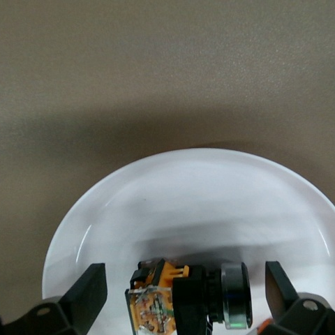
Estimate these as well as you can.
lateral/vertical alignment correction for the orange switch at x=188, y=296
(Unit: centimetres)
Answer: 0.3 right and 0.8 down
